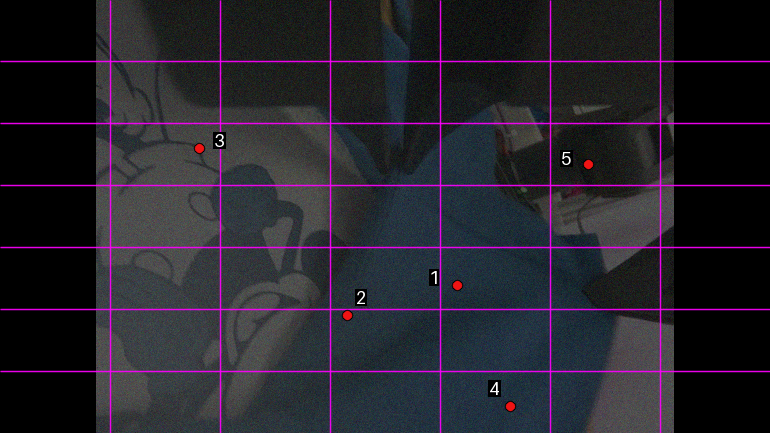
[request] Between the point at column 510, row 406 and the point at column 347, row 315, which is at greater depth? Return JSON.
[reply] {"answer": "point at column 510, row 406"}
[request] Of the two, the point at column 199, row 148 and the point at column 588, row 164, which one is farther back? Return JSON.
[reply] {"answer": "point at column 588, row 164"}
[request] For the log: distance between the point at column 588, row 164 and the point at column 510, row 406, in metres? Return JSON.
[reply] {"answer_m": 0.282}
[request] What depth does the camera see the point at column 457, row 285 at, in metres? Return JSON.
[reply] {"answer_m": 0.163}
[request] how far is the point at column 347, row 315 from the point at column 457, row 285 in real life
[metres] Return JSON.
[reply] {"answer_m": 0.065}
